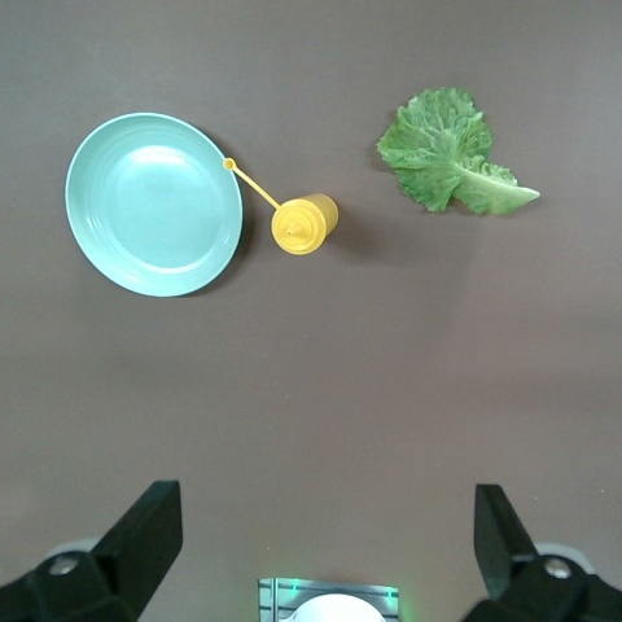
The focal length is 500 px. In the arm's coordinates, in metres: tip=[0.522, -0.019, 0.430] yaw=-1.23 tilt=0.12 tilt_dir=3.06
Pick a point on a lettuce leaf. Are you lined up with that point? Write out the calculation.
Lettuce leaf: at (436, 145)
Going straight down, the gripper lands at: (371, 280)
Offset right in the picture ~ 0.071 m
Offset up in the picture ~ 0.146 m
Picture right, in the arm's axes = (cos(yaw), sin(yaw)) = (cos(-1.23), sin(-1.23)) = (0.334, -0.942)
Picture up, in the arm's axes = (-sin(yaw), cos(yaw)) = (0.942, 0.334)
Move = offset right * picture right + offset up * picture up = 0.071 * (0.334, -0.942) + 0.146 * (0.942, 0.334) = (0.161, -0.018) m
Target = tip + move = (0.522, -0.019) + (0.161, -0.018) = (0.683, -0.037) m
Distance to move = sqrt(0.161**2 + (-0.018)**2) = 0.162 m
Lined up (within 0.02 m)? 0.162 >= 0.02, so no
